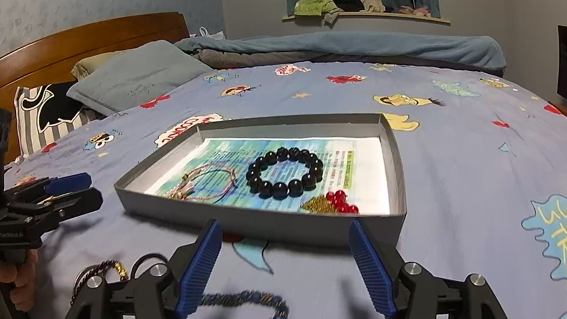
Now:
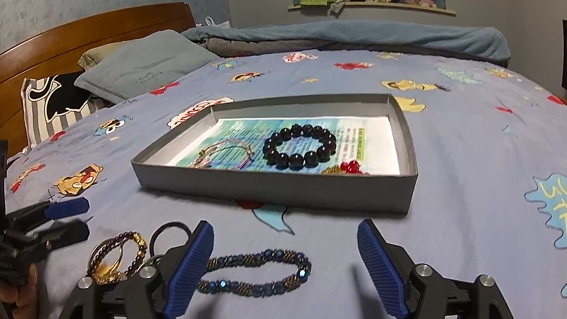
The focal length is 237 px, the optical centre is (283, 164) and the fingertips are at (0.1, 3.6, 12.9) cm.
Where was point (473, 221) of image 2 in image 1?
[466, 259]
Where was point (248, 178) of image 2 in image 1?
[227, 213]
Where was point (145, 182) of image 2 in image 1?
[129, 206]
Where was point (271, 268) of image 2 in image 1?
[248, 310]
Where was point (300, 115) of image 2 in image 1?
[288, 135]
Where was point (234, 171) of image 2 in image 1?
[213, 203]
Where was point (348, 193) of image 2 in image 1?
[332, 228]
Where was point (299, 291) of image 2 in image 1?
out of view
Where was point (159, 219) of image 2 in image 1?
[140, 248]
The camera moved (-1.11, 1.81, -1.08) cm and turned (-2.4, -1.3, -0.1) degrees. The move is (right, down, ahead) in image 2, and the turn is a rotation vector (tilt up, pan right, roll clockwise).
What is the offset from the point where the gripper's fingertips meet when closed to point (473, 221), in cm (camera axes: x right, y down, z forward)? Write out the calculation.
Match in image 1: (466, 259)
Lens distortion: too large to triangulate
Depth by eye ≈ 13.0 cm
Right of the camera ≈ 14.2 cm
Down from the camera ≈ 4.2 cm
From the fingertips = (right, down, depth) - fingertips = (14.2, 4.2, 13.0) - (0.1, 3.6, 12.9) = (14.1, 0.6, 0.1) cm
Between the fingers? no
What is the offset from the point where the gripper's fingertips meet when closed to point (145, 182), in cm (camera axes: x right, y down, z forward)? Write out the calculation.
Match in image 1: (129, 206)
Lens distortion: too large to triangulate
Depth by eye ≈ 24.3 cm
Right of the camera ≈ -16.1 cm
Down from the camera ≈ 2.1 cm
From the fingertips = (right, down, depth) - fingertips = (-16.1, 2.1, 24.3) - (0.1, 3.6, 12.9) = (-16.2, -1.5, 11.4) cm
Between the fingers? no
